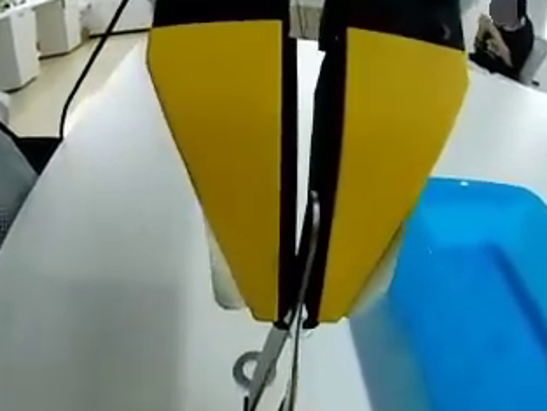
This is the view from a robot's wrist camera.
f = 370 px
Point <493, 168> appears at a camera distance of 14 inches.
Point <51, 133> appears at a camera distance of 75 inches.
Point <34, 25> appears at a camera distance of 102 inches.
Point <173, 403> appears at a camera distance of 5 inches.
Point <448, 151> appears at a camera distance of 14 inches.
